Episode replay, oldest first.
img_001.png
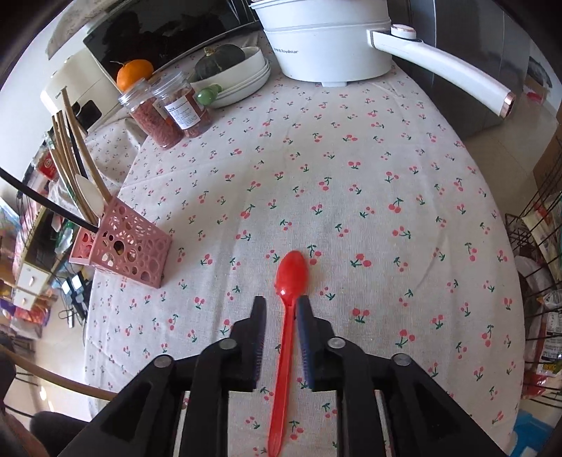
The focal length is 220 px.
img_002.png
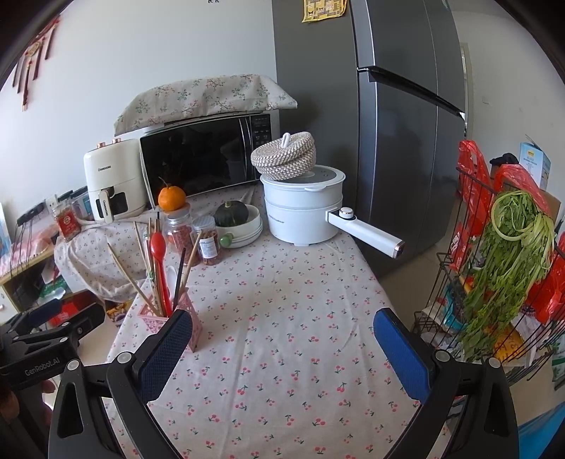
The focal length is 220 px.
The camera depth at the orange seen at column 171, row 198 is 0.565 meters.
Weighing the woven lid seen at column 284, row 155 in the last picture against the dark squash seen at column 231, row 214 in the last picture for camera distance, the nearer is the woven lid.
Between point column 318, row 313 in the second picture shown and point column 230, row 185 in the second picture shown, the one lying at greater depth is point column 230, row 185 in the second picture shown.
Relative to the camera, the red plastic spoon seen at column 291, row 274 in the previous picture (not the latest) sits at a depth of 0.183 meters.
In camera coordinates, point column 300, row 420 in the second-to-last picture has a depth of 0.141 meters.
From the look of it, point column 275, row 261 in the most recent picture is 0.593 meters from the camera.
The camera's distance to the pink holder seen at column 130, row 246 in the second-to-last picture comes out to 0.195 meters.
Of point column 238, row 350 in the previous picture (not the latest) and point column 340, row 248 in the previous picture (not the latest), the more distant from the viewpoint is point column 340, row 248 in the previous picture (not the latest).
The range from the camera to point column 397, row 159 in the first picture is 0.214 meters.
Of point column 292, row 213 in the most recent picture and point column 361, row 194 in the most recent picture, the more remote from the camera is point column 361, row 194 in the most recent picture.
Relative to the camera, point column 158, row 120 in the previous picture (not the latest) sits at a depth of 0.298 meters.
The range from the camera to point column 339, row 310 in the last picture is 0.439 meters.
